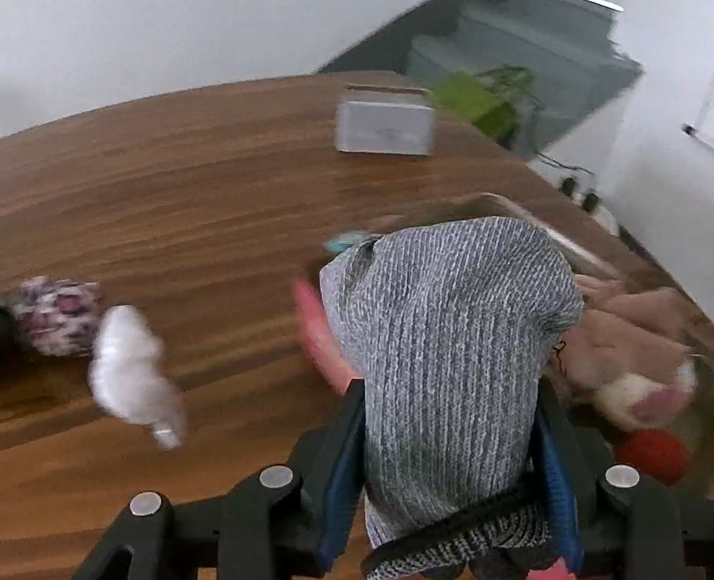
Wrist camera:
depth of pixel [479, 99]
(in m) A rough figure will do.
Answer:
1.17
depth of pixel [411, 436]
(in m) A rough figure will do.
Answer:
0.09
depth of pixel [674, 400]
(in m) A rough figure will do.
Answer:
0.21
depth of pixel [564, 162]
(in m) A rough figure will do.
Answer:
1.31
